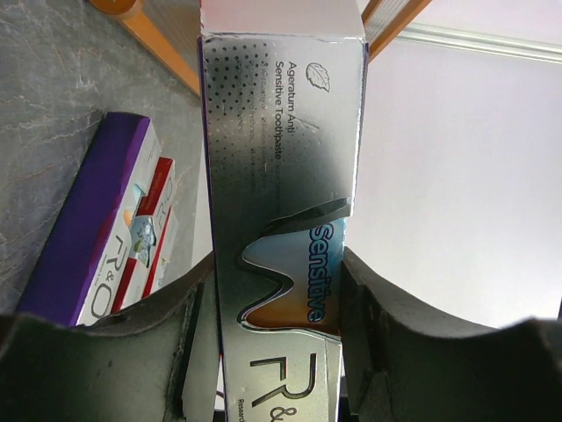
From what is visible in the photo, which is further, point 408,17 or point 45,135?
point 408,17

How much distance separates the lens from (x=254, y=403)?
0.137m

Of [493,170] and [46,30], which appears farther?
[493,170]

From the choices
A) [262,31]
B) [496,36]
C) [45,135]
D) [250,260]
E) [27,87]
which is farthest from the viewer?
[496,36]

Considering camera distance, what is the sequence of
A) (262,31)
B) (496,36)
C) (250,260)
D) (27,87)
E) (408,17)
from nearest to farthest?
(262,31) → (250,260) → (27,87) → (408,17) → (496,36)

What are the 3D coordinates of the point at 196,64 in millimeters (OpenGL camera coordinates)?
(-157, 257, -597)

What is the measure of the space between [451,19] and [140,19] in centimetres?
69.5

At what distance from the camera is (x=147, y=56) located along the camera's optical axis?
385 mm

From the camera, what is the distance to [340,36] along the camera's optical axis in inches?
3.67

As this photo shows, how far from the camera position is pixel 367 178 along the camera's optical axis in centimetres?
80.8

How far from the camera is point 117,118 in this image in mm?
302

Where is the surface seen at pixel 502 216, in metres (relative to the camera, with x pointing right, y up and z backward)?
(0.529, -0.011, -0.834)

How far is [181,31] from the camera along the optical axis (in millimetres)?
492

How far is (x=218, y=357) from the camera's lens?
4.58 inches

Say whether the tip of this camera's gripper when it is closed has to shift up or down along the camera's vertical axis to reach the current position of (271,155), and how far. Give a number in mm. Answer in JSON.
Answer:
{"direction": "up", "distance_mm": 35}

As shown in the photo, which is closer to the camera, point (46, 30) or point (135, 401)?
point (135, 401)

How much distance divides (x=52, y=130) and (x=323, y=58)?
22.3 cm

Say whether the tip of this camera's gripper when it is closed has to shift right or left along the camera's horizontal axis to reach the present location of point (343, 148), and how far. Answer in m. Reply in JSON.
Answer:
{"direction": "right", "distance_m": 0.019}

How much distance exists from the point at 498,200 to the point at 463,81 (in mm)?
294

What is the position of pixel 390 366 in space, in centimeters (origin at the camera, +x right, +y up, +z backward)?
(2.1, -3.0, -6.8)

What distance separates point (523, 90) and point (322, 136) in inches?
35.81

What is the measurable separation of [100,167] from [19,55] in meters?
0.095

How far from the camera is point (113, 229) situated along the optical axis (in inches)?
10.11

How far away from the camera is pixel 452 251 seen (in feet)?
2.768

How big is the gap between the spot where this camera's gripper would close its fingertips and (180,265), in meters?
0.566

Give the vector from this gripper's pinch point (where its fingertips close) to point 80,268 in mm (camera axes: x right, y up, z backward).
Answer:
(-141, -20, -88)

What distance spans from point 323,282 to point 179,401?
0.196ft
